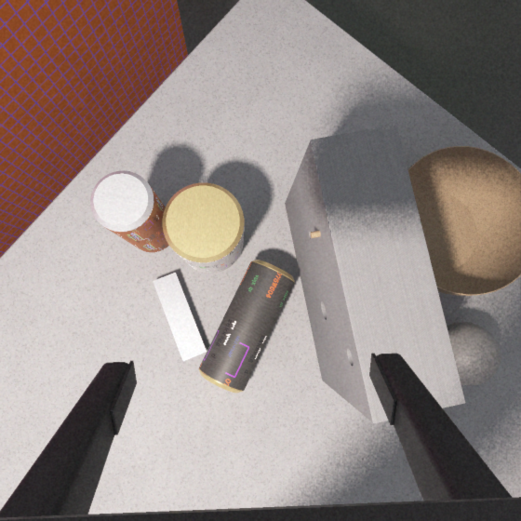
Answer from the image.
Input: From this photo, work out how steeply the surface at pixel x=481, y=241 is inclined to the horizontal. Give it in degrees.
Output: 42 degrees
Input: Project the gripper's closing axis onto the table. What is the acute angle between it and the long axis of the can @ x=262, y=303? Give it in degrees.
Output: 63 degrees
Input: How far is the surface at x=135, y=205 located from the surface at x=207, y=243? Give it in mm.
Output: 70 millimeters
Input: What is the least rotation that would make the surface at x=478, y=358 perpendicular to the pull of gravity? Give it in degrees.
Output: 8 degrees
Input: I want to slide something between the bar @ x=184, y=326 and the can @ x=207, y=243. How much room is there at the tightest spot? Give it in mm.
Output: 16 millimeters
